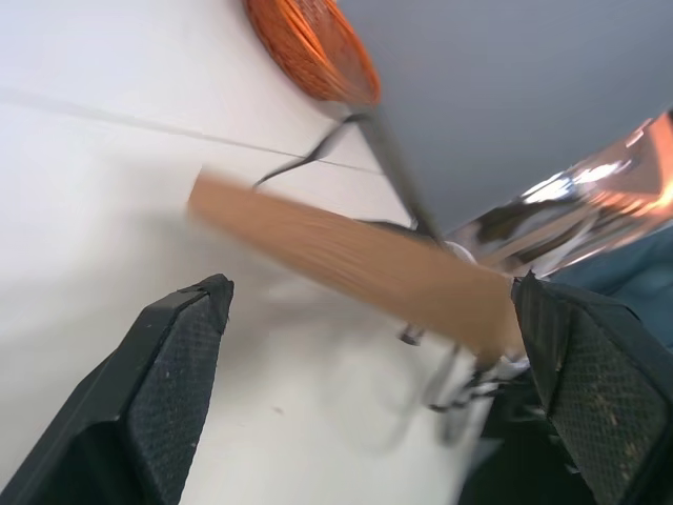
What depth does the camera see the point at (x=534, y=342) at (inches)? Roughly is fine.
4 in
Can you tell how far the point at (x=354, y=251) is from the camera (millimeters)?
135 mm
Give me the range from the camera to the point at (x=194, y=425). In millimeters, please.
80 mm
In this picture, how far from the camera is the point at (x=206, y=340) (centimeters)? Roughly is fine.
9 cm
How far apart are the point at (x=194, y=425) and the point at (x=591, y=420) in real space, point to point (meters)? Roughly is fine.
0.07 m
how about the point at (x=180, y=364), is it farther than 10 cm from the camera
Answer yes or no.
no
